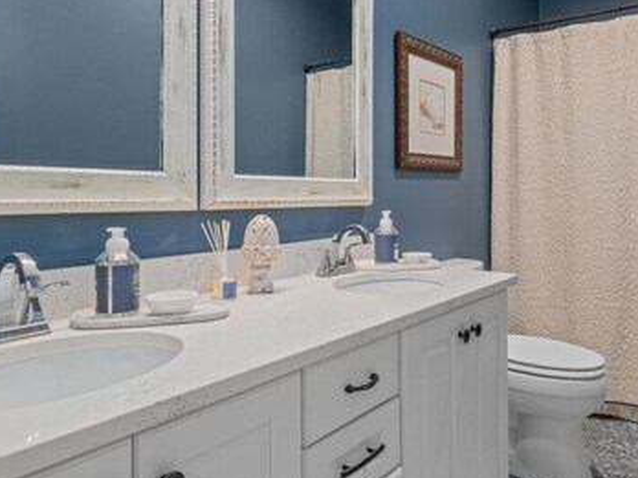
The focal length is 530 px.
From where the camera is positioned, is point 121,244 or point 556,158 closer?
point 121,244

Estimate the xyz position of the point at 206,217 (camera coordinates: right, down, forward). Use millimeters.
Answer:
(-279, -59, 1360)

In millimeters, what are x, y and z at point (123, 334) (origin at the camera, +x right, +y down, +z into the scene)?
(-336, 163, 966)

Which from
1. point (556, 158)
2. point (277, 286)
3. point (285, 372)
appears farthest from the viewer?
point (556, 158)

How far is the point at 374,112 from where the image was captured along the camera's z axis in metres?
1.88

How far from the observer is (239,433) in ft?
2.53

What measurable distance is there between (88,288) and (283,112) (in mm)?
725

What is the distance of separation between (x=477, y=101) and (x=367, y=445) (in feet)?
6.43

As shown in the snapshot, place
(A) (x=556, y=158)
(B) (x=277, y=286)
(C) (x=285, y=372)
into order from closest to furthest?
1. (C) (x=285, y=372)
2. (B) (x=277, y=286)
3. (A) (x=556, y=158)

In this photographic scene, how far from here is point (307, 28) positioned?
5.24 ft

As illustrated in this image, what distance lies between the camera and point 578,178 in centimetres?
240

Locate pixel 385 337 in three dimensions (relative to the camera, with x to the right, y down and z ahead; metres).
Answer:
(0.14, 0.20, 1.07)

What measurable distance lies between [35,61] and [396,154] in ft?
4.12

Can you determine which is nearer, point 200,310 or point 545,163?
point 200,310

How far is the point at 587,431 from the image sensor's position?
2285 millimetres

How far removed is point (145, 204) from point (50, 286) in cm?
26

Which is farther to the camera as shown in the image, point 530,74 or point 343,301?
point 530,74

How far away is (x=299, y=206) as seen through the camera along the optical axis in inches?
62.7

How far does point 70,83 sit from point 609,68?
7.35 feet

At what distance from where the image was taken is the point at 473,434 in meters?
1.40

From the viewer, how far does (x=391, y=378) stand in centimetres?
109

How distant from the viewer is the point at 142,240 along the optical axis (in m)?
1.23

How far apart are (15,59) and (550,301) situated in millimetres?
2349
